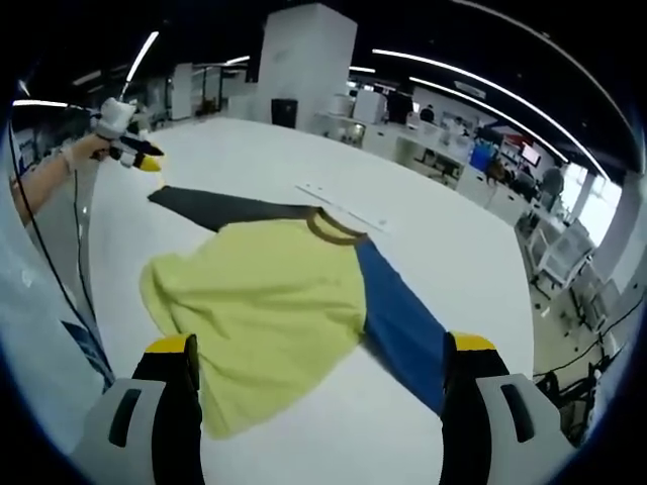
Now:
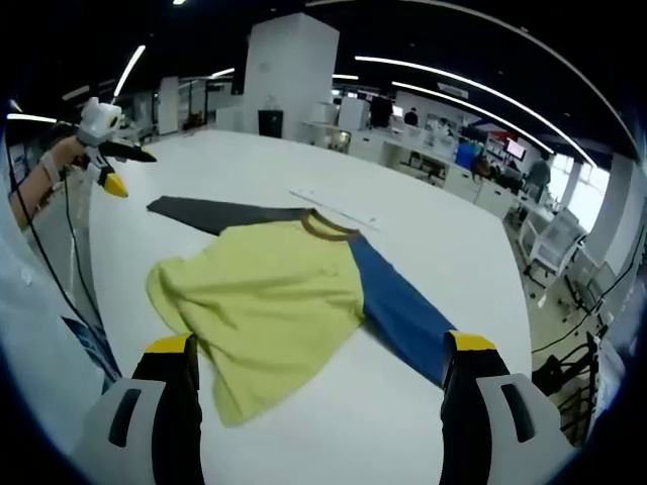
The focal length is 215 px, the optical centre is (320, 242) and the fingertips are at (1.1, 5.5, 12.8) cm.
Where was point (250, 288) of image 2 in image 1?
[246, 294]
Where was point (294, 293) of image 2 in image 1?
[292, 303]
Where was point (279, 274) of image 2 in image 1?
[278, 280]
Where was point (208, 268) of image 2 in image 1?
[204, 269]
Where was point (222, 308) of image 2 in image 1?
[215, 315]
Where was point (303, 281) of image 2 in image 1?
[303, 289]
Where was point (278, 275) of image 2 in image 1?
[277, 281]
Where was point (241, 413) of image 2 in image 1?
[227, 427]
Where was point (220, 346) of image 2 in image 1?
[210, 357]
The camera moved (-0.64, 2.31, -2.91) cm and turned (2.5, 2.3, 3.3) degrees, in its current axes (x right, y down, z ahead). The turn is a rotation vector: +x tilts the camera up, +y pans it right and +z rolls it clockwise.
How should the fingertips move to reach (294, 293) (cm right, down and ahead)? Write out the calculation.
In image 1: (292, 303)
Lens distortion: small
With the camera's turn undone = (292, 303) rotated by (-2.5, -2.3, -3.3) degrees = (287, 315)
Parallax in y = 315 - 293 = 22 px
Pixels from centre = 315 - 242 = 73 px
Depth = (focal length * move down - pixels from centre * move ahead) / parallax = (215 * 2.31 - 73 * (-2.91)) / 22 = (496.65 - (-212.43)) / 22 = 709.08 / 22 = 32.2 cm
Right of the camera ~ -3.9 cm
Down from the camera ~ 7.9 cm
From the fingertips = (right, down, depth) - fingertips = (-3.9, 7.9, 32.2) - (1.1, 5.5, 12.8) = (-5.0, 2.4, 19.4) cm
Between the fingers? no
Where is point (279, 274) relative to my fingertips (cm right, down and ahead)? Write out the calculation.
In image 1: (278, 280)
Lens distortion: small
With the camera's turn undone = (278, 280) rotated by (-2.5, -2.3, -3.3) degrees = (271, 293)
Parallax in y = 293 - 274 = 19 px
Pixels from centre = 293 - 242 = 51 px
Depth = (focal length * move down - pixels from centre * move ahead) / parallax = (215 * 2.31 - 51 * (-2.91)) / 19 = (496.65 - (-148.41)) / 19 = 645.06 / 19 = 34.0 cm
Right of the camera = (x - centre x) * depth / focal length = (279 - 320) * 34.0 / 215 = -6.5 cm
Down from the camera = (y - centre y) * depth / focal length = (274 - 242) * 34.0 / 215 = 5.1 cm
From the fingertips = (right, down, depth) - fingertips = (-6.5, 5.1, 34.0) - (1.1, 5.5, 12.8) = (-7.6, -0.4, 21.2) cm
Between the fingers? no
